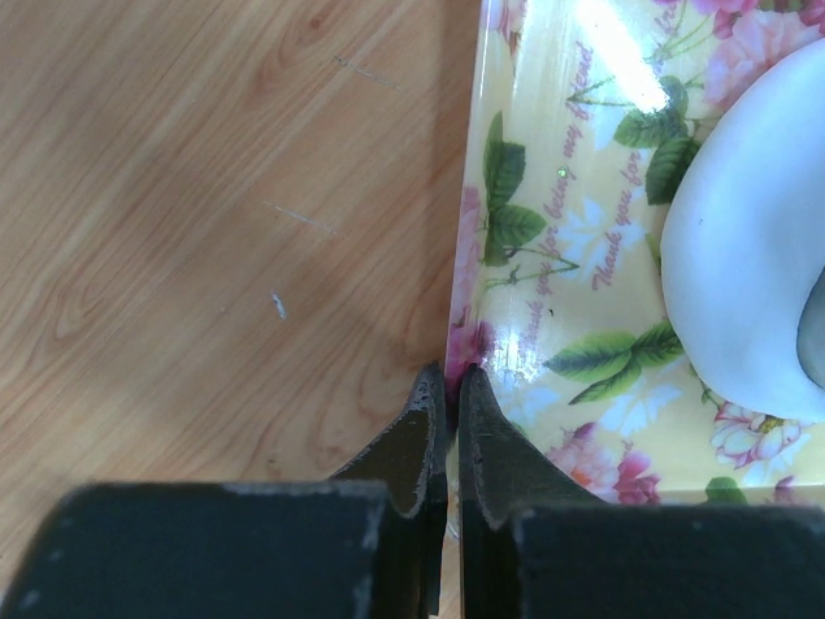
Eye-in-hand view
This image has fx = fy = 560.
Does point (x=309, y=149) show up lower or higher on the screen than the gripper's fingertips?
Higher.

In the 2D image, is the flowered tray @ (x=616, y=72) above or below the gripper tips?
Above.

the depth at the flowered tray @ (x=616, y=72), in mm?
Around 126 millimeters.

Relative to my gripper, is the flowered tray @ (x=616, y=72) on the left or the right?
Right.

